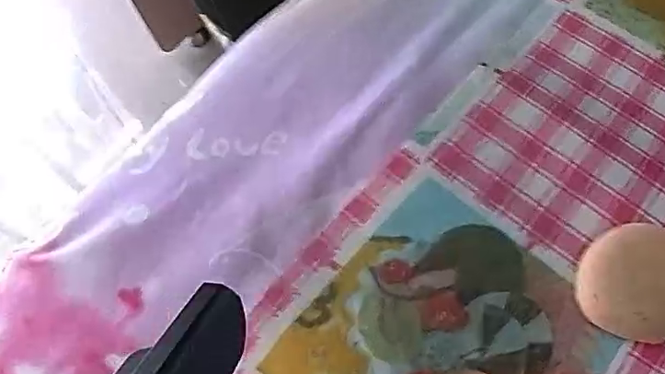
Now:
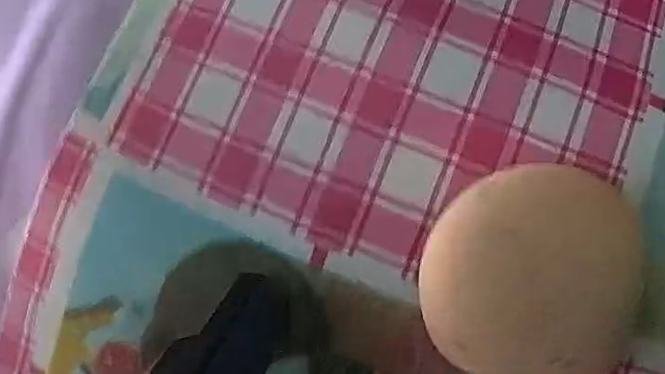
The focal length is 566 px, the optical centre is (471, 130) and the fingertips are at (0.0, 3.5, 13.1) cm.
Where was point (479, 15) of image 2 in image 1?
[634, 151]
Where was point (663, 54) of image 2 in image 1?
out of view
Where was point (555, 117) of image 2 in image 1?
[662, 209]
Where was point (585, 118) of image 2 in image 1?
out of view
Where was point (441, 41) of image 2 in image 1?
[614, 159]
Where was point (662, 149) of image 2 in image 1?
out of view
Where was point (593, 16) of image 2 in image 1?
out of view
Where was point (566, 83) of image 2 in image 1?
out of view
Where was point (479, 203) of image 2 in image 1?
[618, 234]
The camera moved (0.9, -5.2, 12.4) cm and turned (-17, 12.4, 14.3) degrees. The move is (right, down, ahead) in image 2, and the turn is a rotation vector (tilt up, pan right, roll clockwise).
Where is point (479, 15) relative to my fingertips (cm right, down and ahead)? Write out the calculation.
Same point in image 1: (634, 151)
Lens distortion: small
With the camera's turn undone = (634, 151) rotated by (17, -12.4, -14.3) degrees = (491, -43)
Parallax in y = -43 − 15 = -58 px
Pixels from centre = -43 − 130 = -173 px
Depth = (focal length × move down − pixels from centre × move ahead) ÷ parallax = (566 × (-5.2) − (-173) × 12.4) ÷ (-58) = (-2943.2 − (-2145.2)) ÷ (-58) = -798 ÷ (-58) = 13.8 cm
Right of the camera = (x − centre x) × depth ÷ focal length = (479 − 471) × 13.8 ÷ 566 = 0.2 cm
Down from the camera = (y − centre y) × depth ÷ focal length = (15 − 130) × 13.8 ÷ 566 = -2.8 cm
From the fingertips = (right, down, depth) − fingertips = (0.2, -2.8, 13.8) − (0.0, 3.5, 13.1) = (0.2, -6.3, 0.7) cm
Between the fingers? no
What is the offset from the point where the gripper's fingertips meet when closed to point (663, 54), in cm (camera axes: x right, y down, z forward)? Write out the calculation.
Same point in image 1: out of view, so can't triangulate
Estimated depth ≈ 14.3 cm
Right of the camera ≈ 5.1 cm
Down from the camera ≈ -2.0 cm
From the fingertips = (right, down, depth) − fingertips = (5.1, -2.0, 14.3) − (0.0, 3.5, 13.1) = (5.1, -5.5, 1.2) cm
Between the fingers? no
